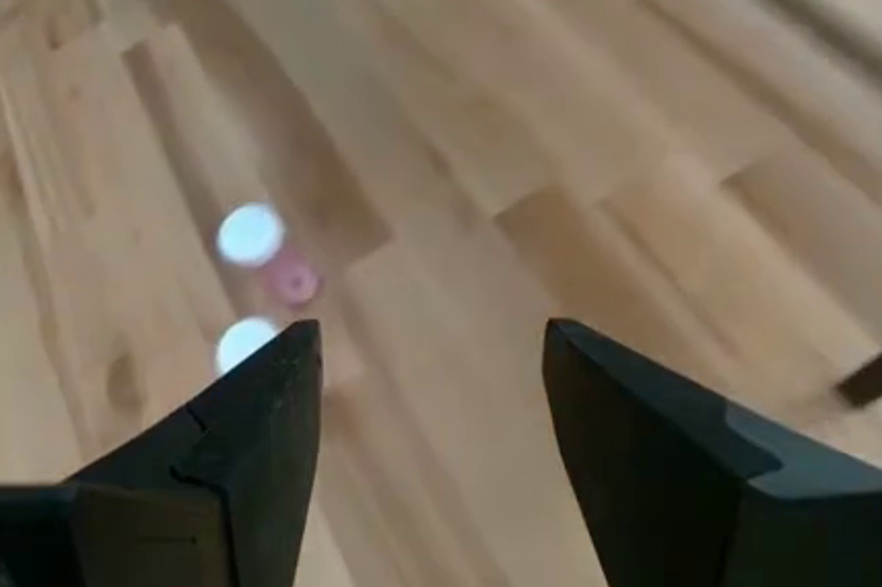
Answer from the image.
Euclidean distance to the pink bottle at pixel x=250, y=239 from fingertips - 180 millimeters
